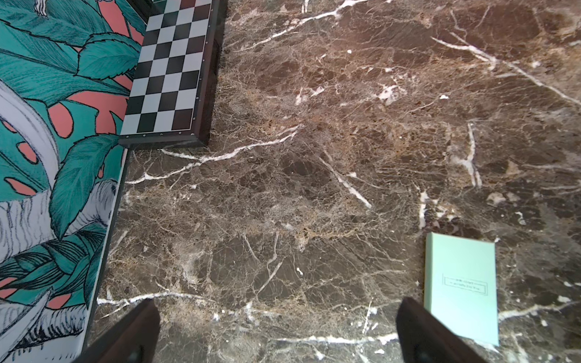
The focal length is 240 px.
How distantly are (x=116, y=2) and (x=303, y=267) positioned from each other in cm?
55.9

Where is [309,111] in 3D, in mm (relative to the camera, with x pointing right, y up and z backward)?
(26, 93, -345)

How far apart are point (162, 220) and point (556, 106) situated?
497mm

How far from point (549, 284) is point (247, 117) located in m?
0.373

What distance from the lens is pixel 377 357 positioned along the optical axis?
25.8 cm

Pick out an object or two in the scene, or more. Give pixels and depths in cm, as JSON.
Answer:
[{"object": "labelled mint box", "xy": [461, 289], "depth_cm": 23.5}]

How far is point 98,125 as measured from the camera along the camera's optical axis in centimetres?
40.0

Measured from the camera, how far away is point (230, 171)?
1.135ft

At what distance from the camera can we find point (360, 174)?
30.7 centimetres

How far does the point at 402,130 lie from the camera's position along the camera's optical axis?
0.311m

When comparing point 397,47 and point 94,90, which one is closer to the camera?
point 397,47

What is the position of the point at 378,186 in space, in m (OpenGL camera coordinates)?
(0.103, -0.005, -0.300)

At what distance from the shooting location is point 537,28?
0.310m

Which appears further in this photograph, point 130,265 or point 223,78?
point 223,78

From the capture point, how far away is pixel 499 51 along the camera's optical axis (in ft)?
1.025

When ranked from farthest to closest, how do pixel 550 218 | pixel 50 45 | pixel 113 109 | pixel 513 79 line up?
1. pixel 113 109
2. pixel 50 45
3. pixel 513 79
4. pixel 550 218

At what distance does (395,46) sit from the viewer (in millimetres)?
343

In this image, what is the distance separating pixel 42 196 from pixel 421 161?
499 mm
